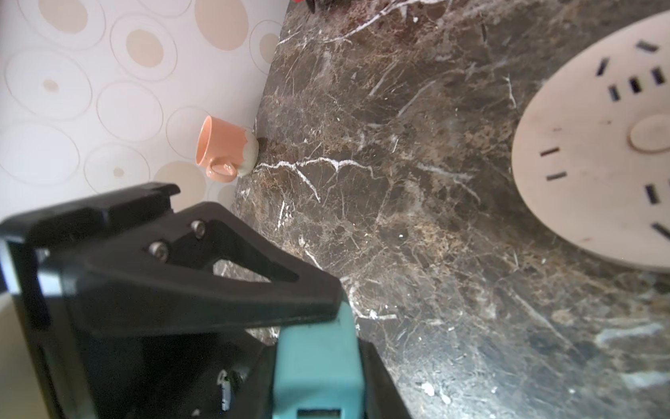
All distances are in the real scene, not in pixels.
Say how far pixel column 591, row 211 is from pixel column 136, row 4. Around 65.3 centimeters.
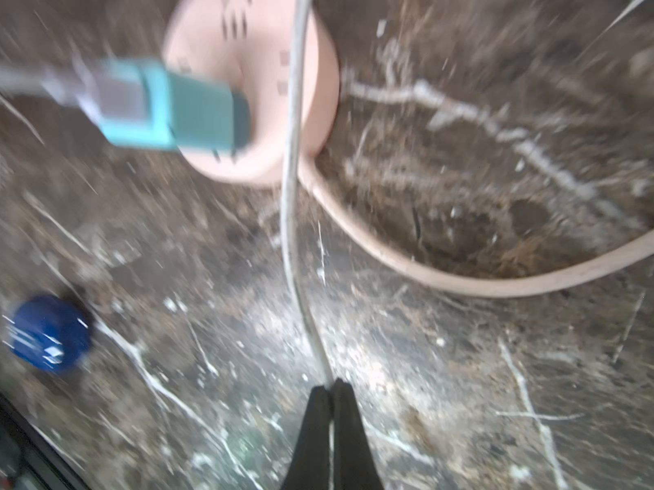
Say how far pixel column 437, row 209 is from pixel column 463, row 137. Around 3.4 centimeters.
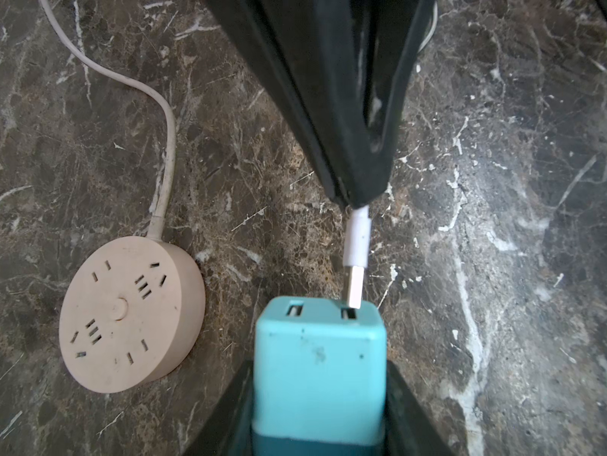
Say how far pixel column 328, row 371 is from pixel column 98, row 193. Around 28.5 centimeters.
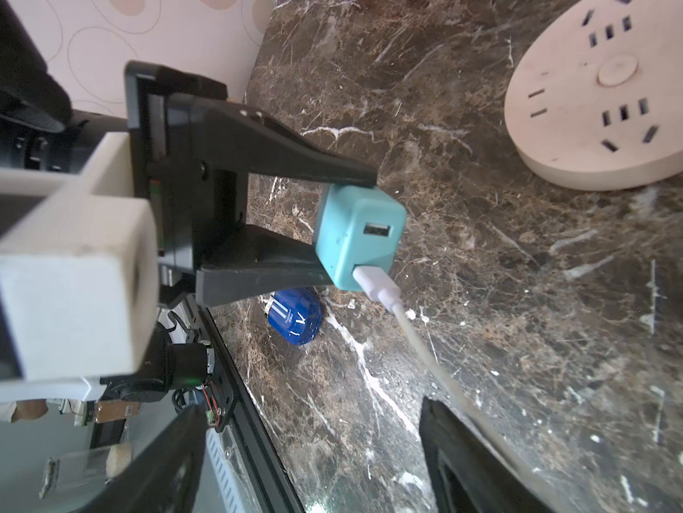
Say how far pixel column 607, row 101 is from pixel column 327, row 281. Around 17.0 centimeters.
